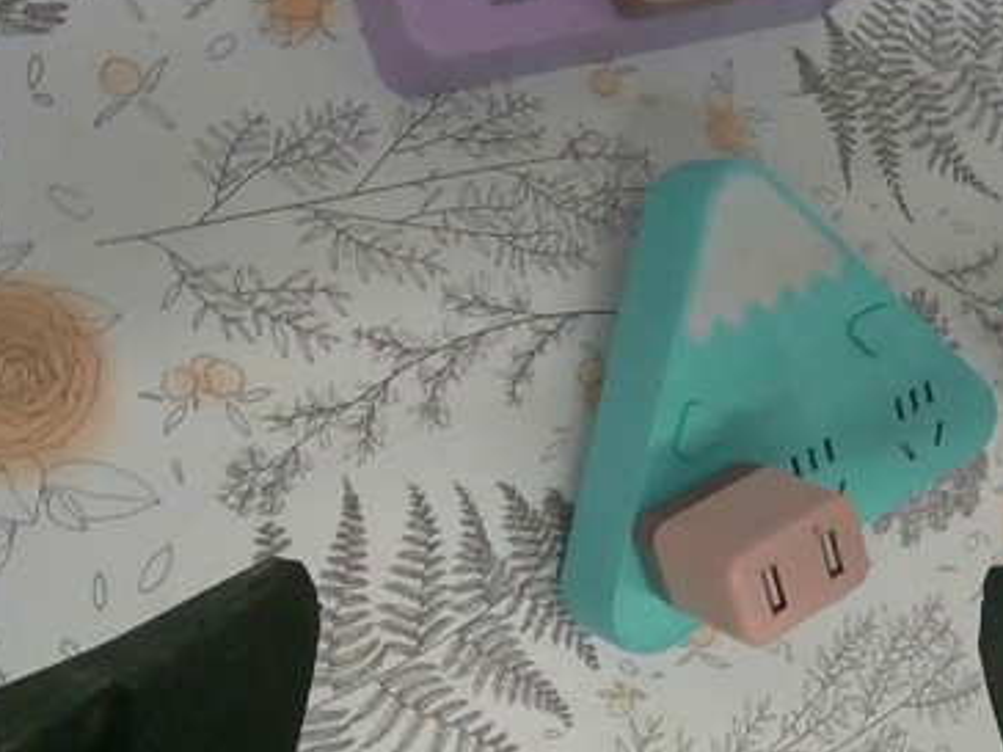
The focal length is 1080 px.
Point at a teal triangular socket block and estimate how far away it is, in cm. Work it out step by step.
Pixel: (764, 348)
Edge pixels: (562, 572), (866, 268)
Apparent size = sqrt((866 - 562)**2 + (572 - 268)**2) = 430 px
True size ~ 12.2 cm
Distance = focal length * true size / apparent size = 1080 * 12.2 / 430 = 30.6 cm
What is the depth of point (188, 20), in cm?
27.1
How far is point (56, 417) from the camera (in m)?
0.256
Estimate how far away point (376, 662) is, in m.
0.288
